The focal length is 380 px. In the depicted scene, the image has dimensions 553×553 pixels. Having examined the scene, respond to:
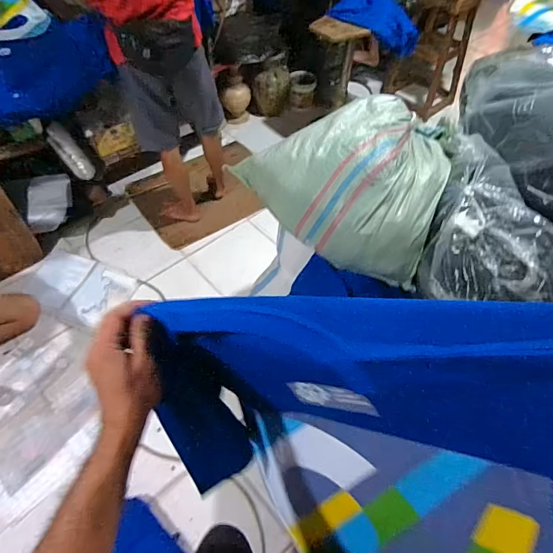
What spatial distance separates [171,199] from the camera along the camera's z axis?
213.0cm

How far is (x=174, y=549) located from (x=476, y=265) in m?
1.224

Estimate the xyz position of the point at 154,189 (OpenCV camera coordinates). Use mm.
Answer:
(-687, -491, 2156)

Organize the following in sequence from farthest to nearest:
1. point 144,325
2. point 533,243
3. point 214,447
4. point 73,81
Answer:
point 73,81
point 533,243
point 214,447
point 144,325

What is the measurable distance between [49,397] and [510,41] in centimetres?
301.5

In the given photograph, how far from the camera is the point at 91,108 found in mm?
1852

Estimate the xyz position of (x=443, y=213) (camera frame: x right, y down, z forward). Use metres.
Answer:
(0.435, -0.165, 0.999)

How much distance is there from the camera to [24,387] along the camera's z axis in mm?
1503

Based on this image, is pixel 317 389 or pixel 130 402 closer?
pixel 130 402

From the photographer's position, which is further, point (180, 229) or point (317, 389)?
point (180, 229)

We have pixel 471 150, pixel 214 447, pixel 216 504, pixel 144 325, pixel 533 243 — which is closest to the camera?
pixel 144 325

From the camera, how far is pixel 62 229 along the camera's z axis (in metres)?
1.878

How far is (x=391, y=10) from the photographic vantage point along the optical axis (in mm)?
2025

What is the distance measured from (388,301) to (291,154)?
779 mm

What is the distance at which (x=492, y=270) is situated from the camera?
2.823 ft

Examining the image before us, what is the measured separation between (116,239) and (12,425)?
3.129 feet

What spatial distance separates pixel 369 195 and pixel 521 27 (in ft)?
6.570

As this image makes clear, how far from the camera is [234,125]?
2680 millimetres

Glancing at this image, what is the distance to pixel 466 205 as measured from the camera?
961 millimetres

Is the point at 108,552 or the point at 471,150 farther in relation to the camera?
the point at 471,150

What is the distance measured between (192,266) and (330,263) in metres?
0.924

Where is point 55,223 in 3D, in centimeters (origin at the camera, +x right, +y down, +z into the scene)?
(-106.4, -25.3, 184.3)

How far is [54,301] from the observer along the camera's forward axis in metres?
1.694
